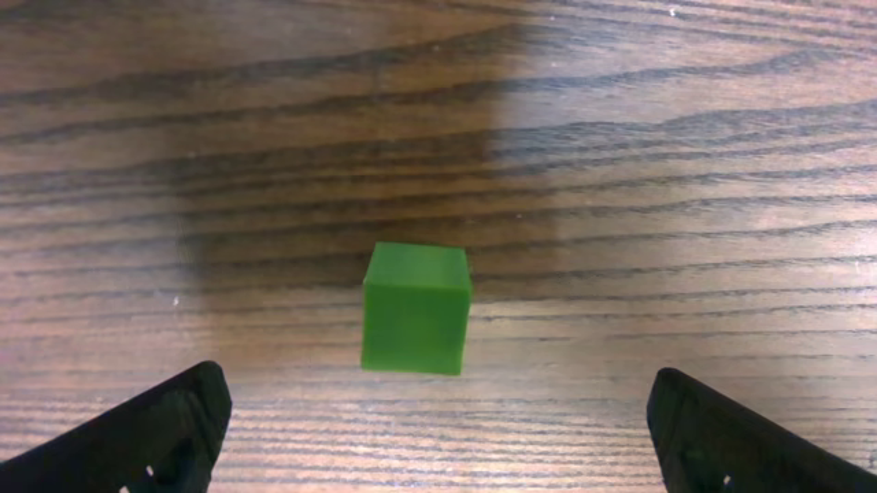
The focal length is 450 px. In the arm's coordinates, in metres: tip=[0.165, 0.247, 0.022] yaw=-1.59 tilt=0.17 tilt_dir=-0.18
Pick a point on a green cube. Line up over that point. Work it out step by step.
Green cube: pixel (418, 285)
Spot straight below the gripper: (437, 356)
Error right in the picture: about -0.004 m
Error up in the picture: about 0.019 m
Picture right, in the arm's axes = (cos(yaw), sin(yaw)) = (cos(-1.59), sin(-1.59)) = (-0.019, -1.000)
Picture up, in the arm's axes = (-sin(yaw), cos(yaw)) = (1.000, -0.019)
Move = error right * picture right + error up * picture up = -0.004 * (-0.019, -1.000) + 0.019 * (1.000, -0.019) = (0.019, 0.004) m
New position = tip + move = (0.165, 0.247) + (0.019, 0.004) = (0.184, 0.251) m
Distance to move = sqrt(0.019^2 + 0.004^2) = 0.019 m
Lined up before moving (within 0.02 m)? 0.019 < 0.02, so yes
